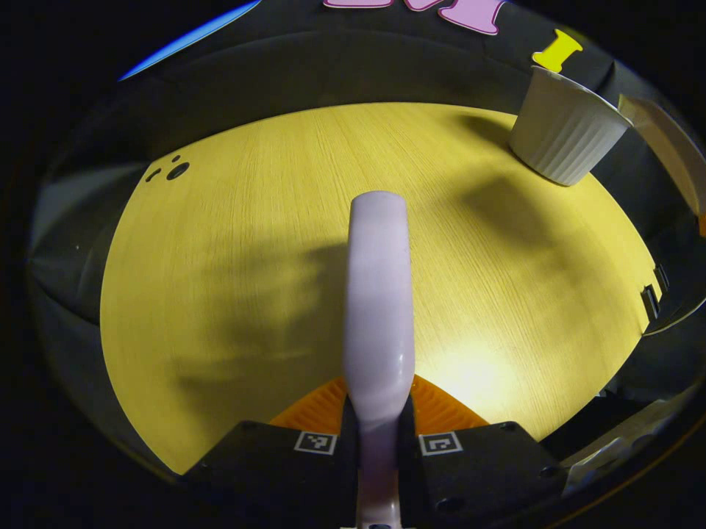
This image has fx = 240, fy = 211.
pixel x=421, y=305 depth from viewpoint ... 6.9 inches
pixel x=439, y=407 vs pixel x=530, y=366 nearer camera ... pixel x=439, y=407
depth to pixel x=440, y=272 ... 7.3 inches
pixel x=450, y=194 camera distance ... 9.0 inches
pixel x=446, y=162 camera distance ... 10.1 inches
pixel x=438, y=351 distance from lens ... 6.2 inches
